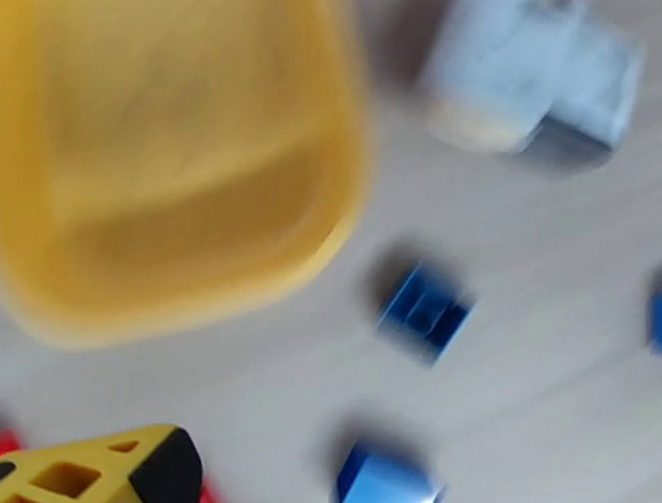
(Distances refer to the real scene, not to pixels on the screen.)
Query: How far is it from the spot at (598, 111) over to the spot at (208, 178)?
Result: 0.173 m.
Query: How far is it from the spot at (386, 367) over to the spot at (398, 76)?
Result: 0.139 m.
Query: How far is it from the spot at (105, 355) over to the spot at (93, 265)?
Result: 0.044 m.
